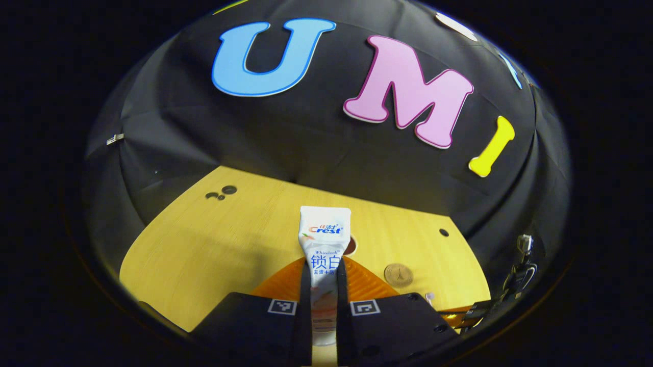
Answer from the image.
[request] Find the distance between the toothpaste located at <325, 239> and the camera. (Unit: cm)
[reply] Maybe 13.3 cm.
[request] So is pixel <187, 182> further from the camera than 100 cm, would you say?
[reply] No
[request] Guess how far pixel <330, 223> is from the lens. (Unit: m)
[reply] Roughly 0.141 m.
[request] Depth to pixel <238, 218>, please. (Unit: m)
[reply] Somewhere near 0.380 m.
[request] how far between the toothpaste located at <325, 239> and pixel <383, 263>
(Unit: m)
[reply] About 0.318 m.
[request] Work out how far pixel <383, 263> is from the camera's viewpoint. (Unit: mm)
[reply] 358 mm.
